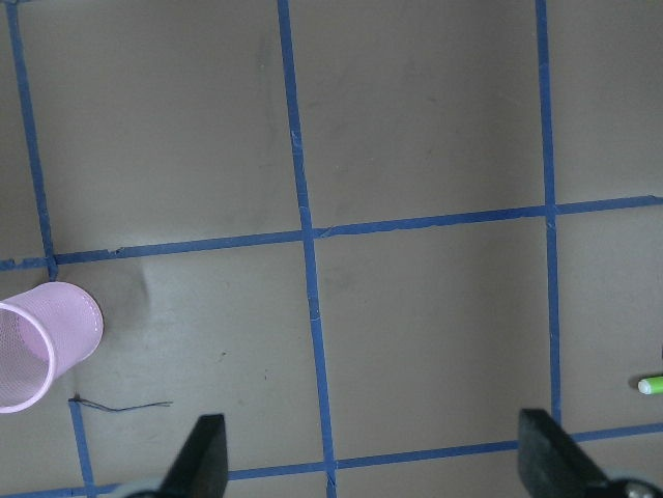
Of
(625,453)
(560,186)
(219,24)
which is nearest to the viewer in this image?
(219,24)

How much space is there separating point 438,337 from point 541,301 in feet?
0.355

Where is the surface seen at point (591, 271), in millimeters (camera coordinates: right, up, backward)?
(255, -22, -478)

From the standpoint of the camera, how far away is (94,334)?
0.452 m

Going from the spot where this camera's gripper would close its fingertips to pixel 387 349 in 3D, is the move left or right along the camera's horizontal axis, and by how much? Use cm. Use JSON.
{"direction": "right", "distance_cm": 4.2}

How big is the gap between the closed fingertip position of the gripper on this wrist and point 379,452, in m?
0.370

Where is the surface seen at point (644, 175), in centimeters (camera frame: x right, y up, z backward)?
(30.3, 7.1, -46.7)

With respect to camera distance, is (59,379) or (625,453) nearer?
(59,379)

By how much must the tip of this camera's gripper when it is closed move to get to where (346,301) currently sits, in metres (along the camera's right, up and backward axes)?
(0.001, 0.006, -0.314)

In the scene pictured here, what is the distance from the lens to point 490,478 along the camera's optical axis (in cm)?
50.4

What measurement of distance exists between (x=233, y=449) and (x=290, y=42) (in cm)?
40.1

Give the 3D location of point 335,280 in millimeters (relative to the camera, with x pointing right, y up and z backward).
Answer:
(1, -31, -471)

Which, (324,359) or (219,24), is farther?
(324,359)

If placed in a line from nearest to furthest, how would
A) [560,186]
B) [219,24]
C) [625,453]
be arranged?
[219,24], [560,186], [625,453]

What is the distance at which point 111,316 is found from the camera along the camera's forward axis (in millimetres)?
468

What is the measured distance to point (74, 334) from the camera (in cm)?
41.3

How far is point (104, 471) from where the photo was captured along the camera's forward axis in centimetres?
48.9

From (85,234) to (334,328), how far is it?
254mm

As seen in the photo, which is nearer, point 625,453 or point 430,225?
point 430,225

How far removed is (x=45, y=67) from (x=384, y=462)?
501mm

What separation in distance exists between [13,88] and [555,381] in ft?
1.947

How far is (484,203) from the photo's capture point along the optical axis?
465 mm

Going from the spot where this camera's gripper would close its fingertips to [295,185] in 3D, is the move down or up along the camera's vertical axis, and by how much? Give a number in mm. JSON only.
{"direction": "up", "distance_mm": 118}

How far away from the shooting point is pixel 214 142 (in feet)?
1.477

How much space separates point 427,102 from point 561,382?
31.3cm

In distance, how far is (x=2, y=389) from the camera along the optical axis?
15.65 inches

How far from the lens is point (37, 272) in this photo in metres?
0.460
